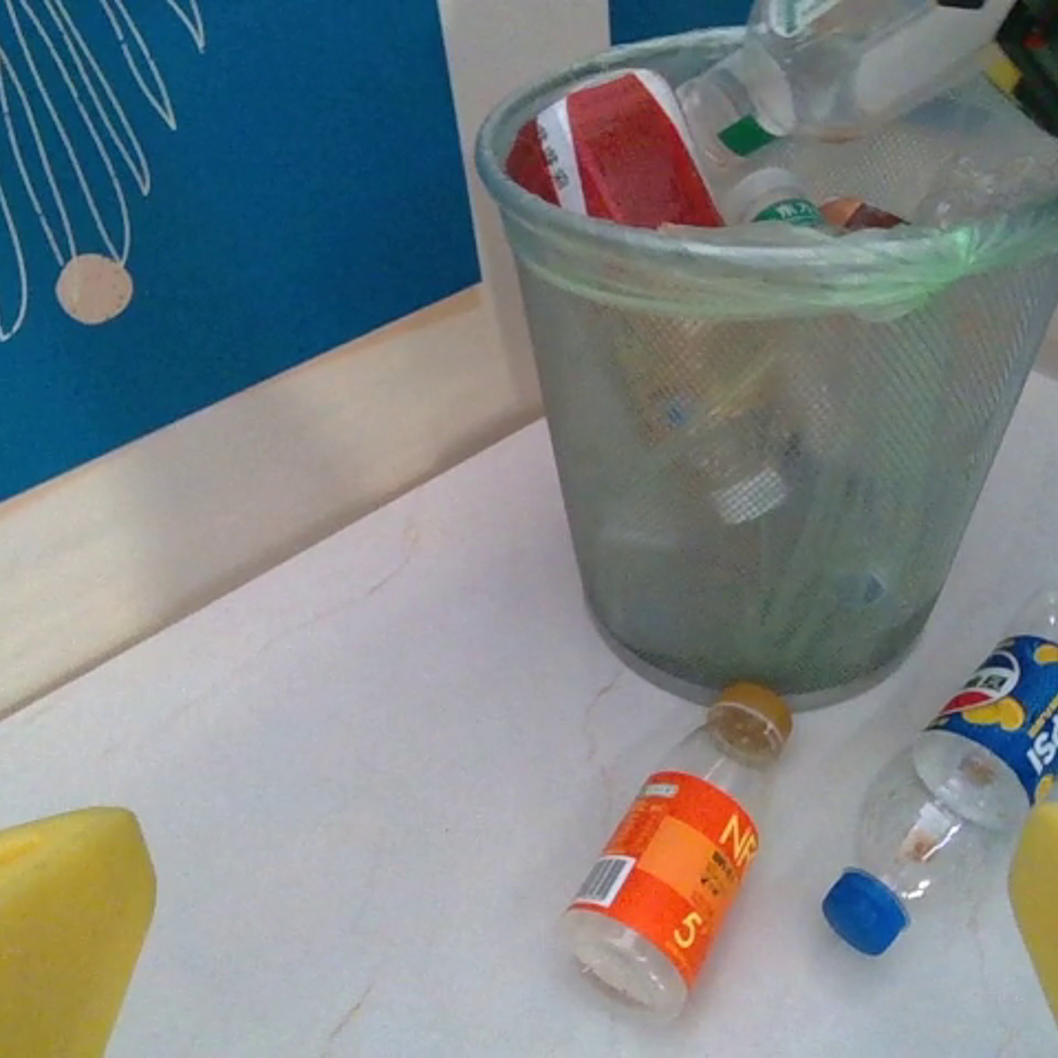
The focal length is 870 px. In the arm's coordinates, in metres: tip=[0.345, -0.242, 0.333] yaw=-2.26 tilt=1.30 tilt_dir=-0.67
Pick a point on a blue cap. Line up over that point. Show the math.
Blue cap: pixel (865, 913)
Spot straight below the gripper: below the image
Gap right in the image ≈ 0.094 m
Gap up in the image ≈ 0.112 m
Image right, in the arm's axes = (cos(yaw), sin(yaw)) = (cos(-2.26), sin(-2.26)) = (-0.636, -0.772)
Image up, in the arm's axes = (-sin(yaw), cos(yaw)) = (0.772, -0.636)
Move = gap right × image right + gap up × image up = 0.094 × (-0.636, -0.772) + 0.112 × (0.772, -0.636) = (0.027, -0.144) m
New position = tip + move = (0.345, -0.242) + (0.027, -0.144) = (0.372, -0.386) m
Distance to move = √(0.027² + (-0.144)²) = 0.147 m
Lined up to begin with (within 0.02 m)? 0.147 ≥ 0.02, so no
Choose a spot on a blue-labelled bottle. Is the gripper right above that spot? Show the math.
Blue-labelled bottle: pixel (940, 814)
Spot straight below the gripper: below the image
Gap right in the image ≈ 0.136 m
Gap up in the image ≈ 0.152 m
Image right, in the arm's axes = (cos(yaw), sin(yaw)) = (cos(-2.26), sin(-2.26)) = (-0.636, -0.772)
Image up, in the arm's axes = (-sin(yaw), cos(yaw)) = (0.772, -0.636)
Move = gap right × image right + gap up × image up = 0.136 × (-0.636, -0.772) + 0.152 × (0.772, -0.636) = (0.031, -0.202) m
New position = tip + move = (0.345, -0.242) + (0.031, -0.202) = (0.376, -0.444) m
Distance to move = √(0.031² + (-0.202)²) = 0.204 m
Lined up (within 0.02 m)? 0.204 ≥ 0.02, so no
